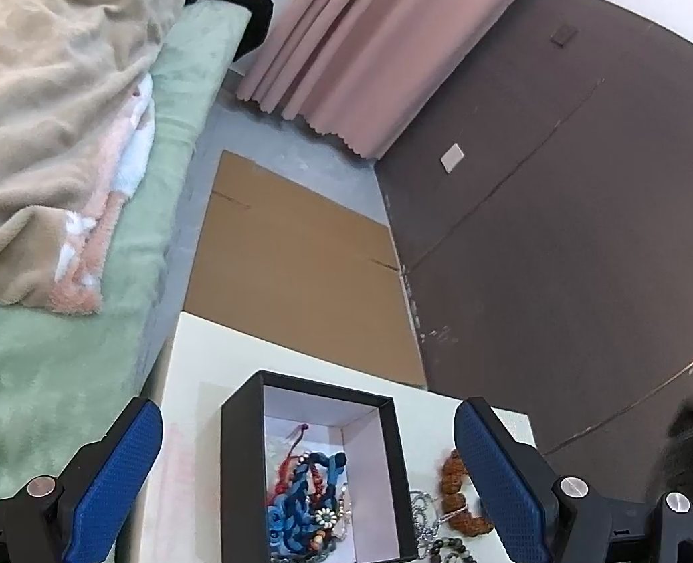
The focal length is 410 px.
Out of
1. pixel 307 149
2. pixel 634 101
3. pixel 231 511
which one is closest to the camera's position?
pixel 231 511

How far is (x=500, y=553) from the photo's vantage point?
1.042 feet

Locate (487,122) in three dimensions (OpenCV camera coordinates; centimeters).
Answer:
(48.9, -53.7, 127.6)

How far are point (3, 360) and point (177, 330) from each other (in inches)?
4.98

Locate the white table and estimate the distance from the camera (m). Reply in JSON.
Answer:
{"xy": [195, 358], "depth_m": 0.269}

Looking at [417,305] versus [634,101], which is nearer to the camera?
[634,101]

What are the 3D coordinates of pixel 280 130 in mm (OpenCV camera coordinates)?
(-256, -608, 1565)

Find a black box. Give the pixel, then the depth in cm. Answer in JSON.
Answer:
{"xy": [235, 465], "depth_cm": 21.5}

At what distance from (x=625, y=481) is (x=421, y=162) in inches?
50.69

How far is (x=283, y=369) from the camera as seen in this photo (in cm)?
31.1

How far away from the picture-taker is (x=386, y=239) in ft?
4.884

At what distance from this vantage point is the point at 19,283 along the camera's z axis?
20.0 centimetres

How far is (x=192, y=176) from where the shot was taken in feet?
3.555

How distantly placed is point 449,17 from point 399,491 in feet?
5.143

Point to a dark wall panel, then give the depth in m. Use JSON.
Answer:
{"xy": [603, 223], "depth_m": 0.817}

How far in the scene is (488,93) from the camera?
1314mm

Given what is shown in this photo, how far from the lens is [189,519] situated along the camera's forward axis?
0.648 ft

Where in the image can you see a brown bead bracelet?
(456, 491)

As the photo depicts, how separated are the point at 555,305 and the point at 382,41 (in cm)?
110.6

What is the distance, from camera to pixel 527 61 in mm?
1176

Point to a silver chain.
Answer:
(427, 511)

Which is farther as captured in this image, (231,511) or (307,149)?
(307,149)
